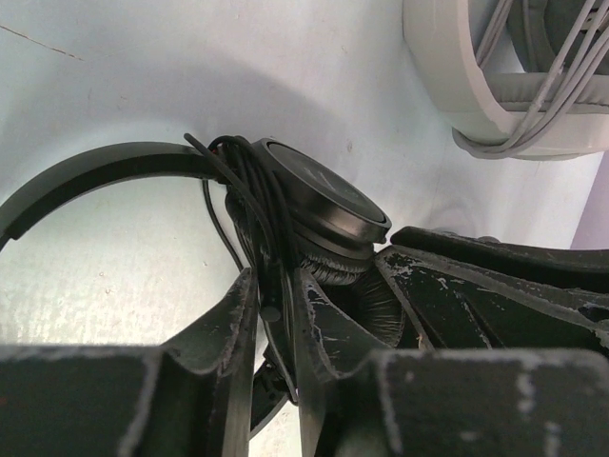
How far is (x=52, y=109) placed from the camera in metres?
0.135

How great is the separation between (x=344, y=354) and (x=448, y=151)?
277 mm

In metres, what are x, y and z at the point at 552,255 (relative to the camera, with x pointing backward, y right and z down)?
(-0.175, 0.103, 0.011)

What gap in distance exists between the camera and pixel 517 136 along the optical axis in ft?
0.812

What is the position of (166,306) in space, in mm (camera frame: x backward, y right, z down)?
(-185, -64, 36)

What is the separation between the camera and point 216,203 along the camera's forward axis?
0.189 metres

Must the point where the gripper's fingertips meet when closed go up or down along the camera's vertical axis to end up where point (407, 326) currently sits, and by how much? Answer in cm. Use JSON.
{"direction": "down", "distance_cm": 2.5}

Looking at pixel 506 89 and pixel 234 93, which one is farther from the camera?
pixel 506 89

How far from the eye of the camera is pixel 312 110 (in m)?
0.215

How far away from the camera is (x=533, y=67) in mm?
324

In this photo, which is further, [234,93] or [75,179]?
[234,93]

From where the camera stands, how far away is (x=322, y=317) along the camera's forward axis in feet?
0.325

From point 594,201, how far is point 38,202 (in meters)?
0.770

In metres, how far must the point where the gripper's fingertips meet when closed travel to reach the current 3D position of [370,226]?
0.042

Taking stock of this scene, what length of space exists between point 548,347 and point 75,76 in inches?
7.69

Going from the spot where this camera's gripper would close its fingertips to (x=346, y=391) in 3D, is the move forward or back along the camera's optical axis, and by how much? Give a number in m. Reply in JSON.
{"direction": "back", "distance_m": 0.104}

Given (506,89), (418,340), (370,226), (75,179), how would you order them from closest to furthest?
(75,179), (370,226), (418,340), (506,89)

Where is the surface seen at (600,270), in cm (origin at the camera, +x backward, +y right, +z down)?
(-16.3, 11.4, 1.6)

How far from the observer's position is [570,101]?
0.241 meters

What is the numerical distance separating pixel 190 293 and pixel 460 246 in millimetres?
126

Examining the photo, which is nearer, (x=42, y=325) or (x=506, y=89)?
(x=42, y=325)

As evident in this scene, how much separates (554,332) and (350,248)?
3.07 inches

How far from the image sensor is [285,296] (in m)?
0.144

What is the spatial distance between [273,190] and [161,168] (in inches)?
1.62

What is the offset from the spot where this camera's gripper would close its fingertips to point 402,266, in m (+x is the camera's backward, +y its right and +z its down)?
(-0.028, 0.052, -0.002)

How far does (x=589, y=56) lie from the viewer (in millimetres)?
240

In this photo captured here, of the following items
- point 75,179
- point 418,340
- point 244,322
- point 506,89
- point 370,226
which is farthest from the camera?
point 506,89
